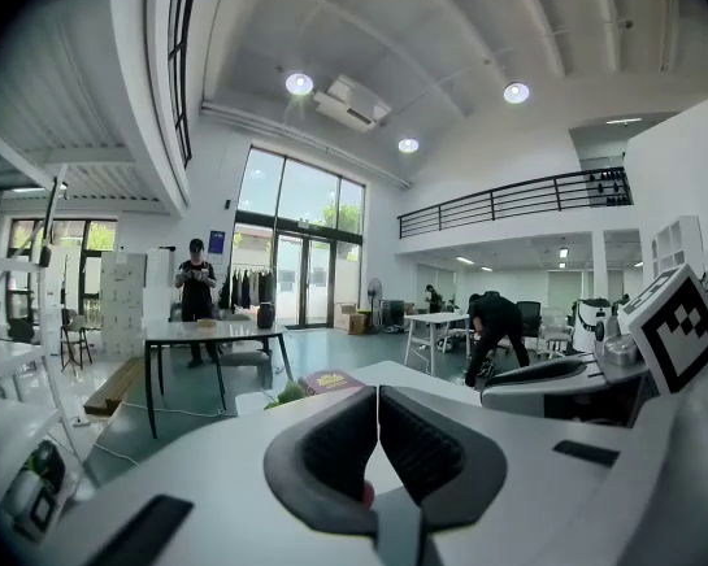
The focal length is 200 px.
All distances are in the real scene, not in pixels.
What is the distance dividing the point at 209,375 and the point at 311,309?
3.003 m

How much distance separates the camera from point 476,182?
4.154 meters

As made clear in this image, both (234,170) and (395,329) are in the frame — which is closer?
(234,170)

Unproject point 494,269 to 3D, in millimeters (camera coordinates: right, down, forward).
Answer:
(4186, -439, 5060)

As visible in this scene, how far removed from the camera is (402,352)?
332.5 centimetres

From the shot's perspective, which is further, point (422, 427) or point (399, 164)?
point (399, 164)

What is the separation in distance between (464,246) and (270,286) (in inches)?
184.55

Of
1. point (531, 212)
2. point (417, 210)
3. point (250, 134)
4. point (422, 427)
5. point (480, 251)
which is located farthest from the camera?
point (417, 210)

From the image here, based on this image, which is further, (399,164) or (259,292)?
(399,164)

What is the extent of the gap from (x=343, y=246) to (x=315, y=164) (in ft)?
7.749

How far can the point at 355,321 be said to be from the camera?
474.4cm

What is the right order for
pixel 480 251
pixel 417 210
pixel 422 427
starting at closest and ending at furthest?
pixel 422 427
pixel 480 251
pixel 417 210

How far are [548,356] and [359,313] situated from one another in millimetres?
4220

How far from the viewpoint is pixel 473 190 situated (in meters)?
4.214

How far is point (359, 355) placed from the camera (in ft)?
10.471

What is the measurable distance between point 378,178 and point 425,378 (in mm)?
6319

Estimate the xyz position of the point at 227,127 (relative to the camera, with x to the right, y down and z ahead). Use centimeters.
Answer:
(-289.1, -345.6, 342.0)

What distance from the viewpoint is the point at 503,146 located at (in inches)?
136.39

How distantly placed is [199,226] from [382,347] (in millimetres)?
4261

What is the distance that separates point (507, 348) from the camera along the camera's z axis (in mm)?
3104

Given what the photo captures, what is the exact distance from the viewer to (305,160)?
466.7cm

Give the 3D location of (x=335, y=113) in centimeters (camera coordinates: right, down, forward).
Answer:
(-52.5, -407.7, 394.2)

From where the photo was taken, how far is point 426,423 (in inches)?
2.50
